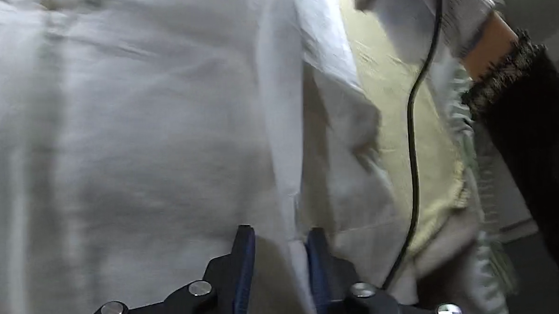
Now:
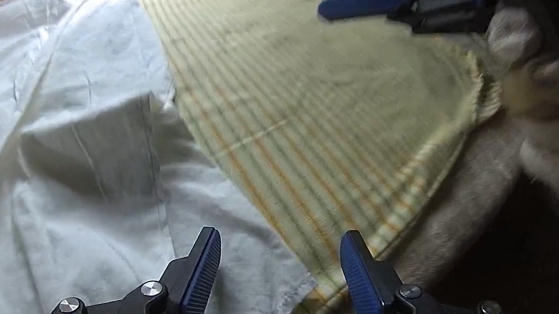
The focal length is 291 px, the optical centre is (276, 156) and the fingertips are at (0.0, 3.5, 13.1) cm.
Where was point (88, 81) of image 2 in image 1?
[314, 37]
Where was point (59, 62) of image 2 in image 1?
out of view
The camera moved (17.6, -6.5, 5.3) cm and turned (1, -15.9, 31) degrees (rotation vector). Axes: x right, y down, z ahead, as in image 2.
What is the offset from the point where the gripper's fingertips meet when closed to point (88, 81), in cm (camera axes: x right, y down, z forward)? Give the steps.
Same point in image 1: (314, 37)
Lens distortion: too large to triangulate
Depth by eye ≈ 17.6 cm
Right of the camera ≈ -13.8 cm
Down from the camera ≈ -5.5 cm
From the fingertips = (right, down, depth) - fingertips = (-13.8, -5.5, 17.6) - (0.0, 3.5, 13.1) = (-13.8, -9.0, 4.5) cm
Would closing now pinch that exact spot? no
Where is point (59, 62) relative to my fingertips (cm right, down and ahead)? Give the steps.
Same point in image 1: out of view, so can't triangulate
Depth by eye ≈ 17.3 cm
Right of the camera ≈ -17.2 cm
Down from the camera ≈ -7.4 cm
From the fingertips = (right, down, depth) - fingertips = (-17.2, -7.4, 17.3) - (0.0, 3.5, 13.1) = (-17.2, -10.9, 4.2) cm
Would closing now pinch that exact spot? no
